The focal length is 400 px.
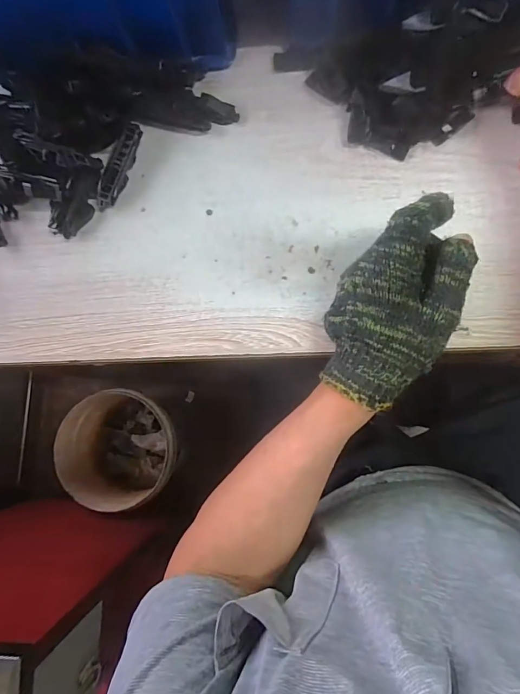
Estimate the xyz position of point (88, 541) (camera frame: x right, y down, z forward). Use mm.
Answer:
(-334, 378, 783)

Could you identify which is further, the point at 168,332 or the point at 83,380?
the point at 83,380

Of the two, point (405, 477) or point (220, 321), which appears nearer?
point (220, 321)

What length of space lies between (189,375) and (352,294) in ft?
2.856

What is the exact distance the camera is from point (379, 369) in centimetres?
29.7

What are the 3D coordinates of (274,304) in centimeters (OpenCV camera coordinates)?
(1.4, -3.9, 37.2)

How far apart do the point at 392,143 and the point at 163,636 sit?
0.439 m

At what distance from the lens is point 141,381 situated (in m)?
1.038

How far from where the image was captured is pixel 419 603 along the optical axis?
0.254m

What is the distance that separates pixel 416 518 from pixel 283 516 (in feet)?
0.362

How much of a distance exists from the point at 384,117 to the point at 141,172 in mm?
237

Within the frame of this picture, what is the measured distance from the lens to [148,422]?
1040mm

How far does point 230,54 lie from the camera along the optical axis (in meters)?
0.395

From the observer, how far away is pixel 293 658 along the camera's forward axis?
0.232 m

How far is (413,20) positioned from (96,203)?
32.8 centimetres

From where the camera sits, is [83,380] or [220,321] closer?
[220,321]

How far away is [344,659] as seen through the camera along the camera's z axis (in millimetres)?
231

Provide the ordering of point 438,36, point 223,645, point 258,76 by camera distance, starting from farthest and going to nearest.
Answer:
point 258,76 → point 438,36 → point 223,645

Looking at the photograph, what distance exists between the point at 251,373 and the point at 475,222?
89.1 cm

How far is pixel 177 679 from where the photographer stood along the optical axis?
244 millimetres

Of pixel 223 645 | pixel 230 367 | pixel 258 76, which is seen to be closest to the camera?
pixel 223 645

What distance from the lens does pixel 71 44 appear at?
37.2 centimetres

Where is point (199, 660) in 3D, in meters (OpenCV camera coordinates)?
(-0.039, 0.199, 0.257)
